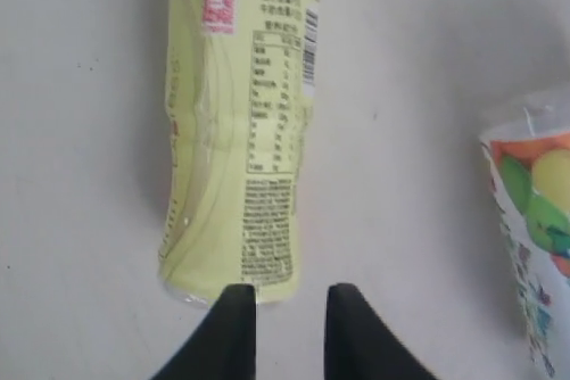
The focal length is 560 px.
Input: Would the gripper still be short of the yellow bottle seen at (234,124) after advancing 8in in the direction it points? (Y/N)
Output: N
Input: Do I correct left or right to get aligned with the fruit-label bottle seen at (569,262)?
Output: Right
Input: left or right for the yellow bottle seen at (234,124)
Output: Left
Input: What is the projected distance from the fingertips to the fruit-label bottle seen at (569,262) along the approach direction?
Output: 0.091m
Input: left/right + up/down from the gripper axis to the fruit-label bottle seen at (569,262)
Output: 0.111m right / 0.039m down
